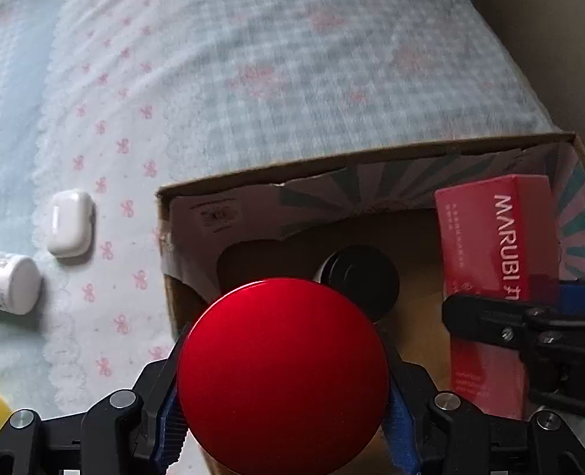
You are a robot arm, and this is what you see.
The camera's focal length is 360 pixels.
**The point at (287,60) — depth? Use cm. Digits only.**
34.0

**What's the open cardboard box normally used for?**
Storing or shipping things

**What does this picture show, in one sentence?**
A wrist-camera view of a glossy red round object between black gripper parts, above an open cardboard box on patterned fabric.

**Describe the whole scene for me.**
An open cardboard box sits on pale patterned fabric, with a red packet and a black round item inside it. A round, glossy red object is in the foreground between black gripper parts. A few small items, including white ones, lie on the fabric to the left.

